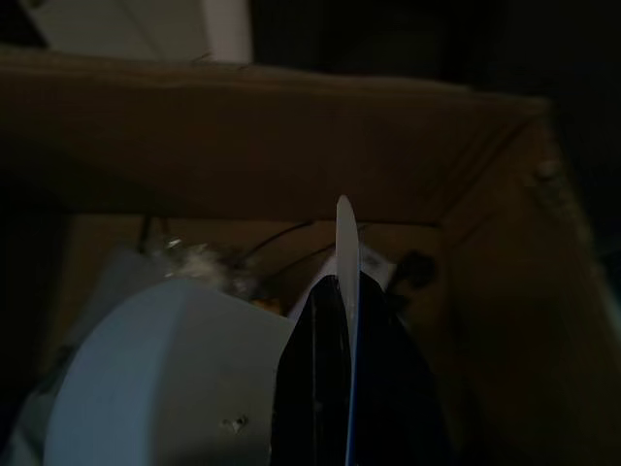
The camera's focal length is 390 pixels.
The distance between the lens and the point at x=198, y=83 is 8.5 inches.
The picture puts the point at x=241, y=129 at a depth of 9.7 inches.
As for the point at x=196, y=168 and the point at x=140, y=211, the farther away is the point at x=140, y=211.
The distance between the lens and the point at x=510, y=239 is 10.3 inches.
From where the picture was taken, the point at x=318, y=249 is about 13.7 inches away.
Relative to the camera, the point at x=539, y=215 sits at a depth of 9.2 inches.
